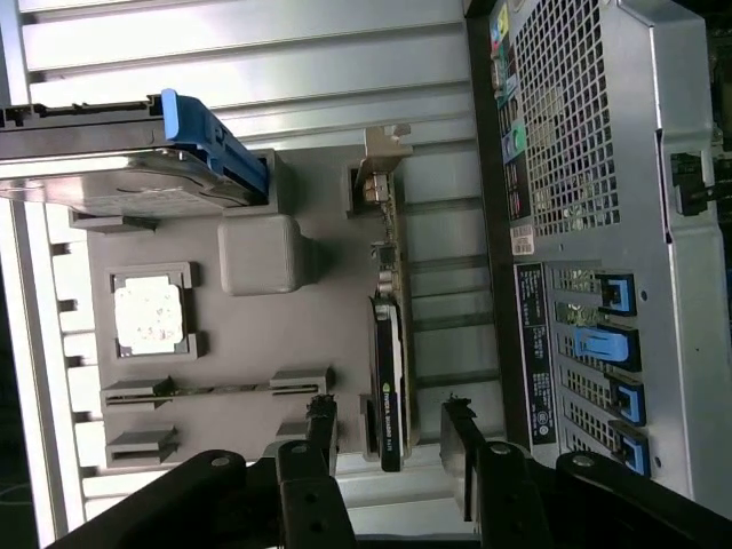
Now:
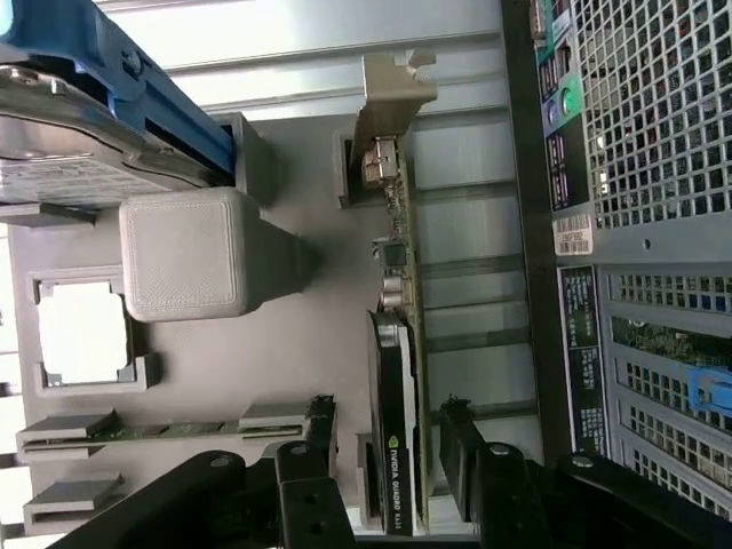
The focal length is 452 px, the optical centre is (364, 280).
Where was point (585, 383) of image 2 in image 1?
[535, 354]
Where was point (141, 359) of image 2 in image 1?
[193, 336]
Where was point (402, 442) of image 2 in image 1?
[392, 387]
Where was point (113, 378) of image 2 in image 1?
[171, 350]
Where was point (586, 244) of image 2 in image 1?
[530, 246]
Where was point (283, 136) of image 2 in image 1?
[301, 162]
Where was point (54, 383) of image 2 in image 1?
[125, 354]
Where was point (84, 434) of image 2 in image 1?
[151, 391]
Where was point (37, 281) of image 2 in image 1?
[112, 275]
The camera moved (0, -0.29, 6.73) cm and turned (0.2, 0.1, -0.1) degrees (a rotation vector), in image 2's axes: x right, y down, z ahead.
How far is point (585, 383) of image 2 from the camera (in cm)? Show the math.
Same point in image 1: (535, 354)
Lens distortion: small
Without the rotation = (535, 354) rotated by (-0.2, -0.1, 0.1) degrees = (534, 356)
Parallax in x = 534 - 585 = -51 px
Pixels from centre = 534 - 364 = 170 px
Depth = (focal length * move right - pixels from centre * move ahead) / parallax = (452 * 0 - 170 * 6.73) / (-51) = (0 - 1144.1) / (-51) = -1144.1 / (-51) = 22.4 cm
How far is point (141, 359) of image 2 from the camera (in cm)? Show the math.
Same point in image 1: (193, 336)
Lens distortion: small
Without the rotation = (193, 336) rotated by (-0.2, -0.1, 0.1) degrees = (192, 337)
Parallax in x = 192 - 141 = 51 px
Pixels from centre = 192 - 364 = -172 px
Depth = (focal length * move right - pixels from centre * move ahead) / parallax = (452 * 0 - (-172) * 6.73) / 51 = (0 - (-1157.56)) / 51 = 1157.56 / 51 = 22.7 cm
